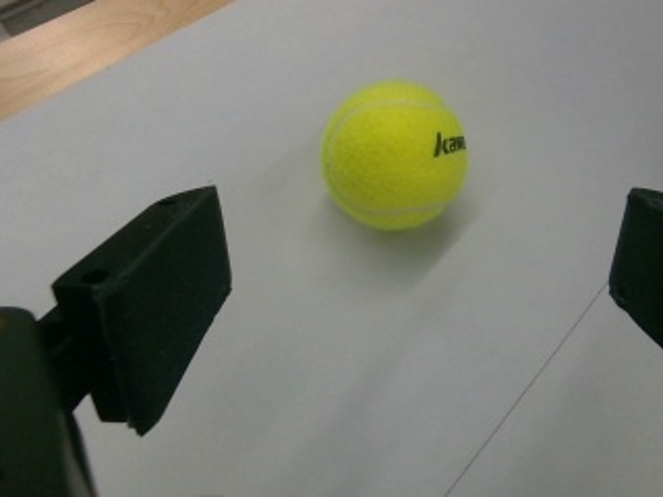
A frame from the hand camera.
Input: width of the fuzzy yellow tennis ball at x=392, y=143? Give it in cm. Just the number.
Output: 6.1
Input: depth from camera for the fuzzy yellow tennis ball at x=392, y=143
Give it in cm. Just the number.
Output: 17.5
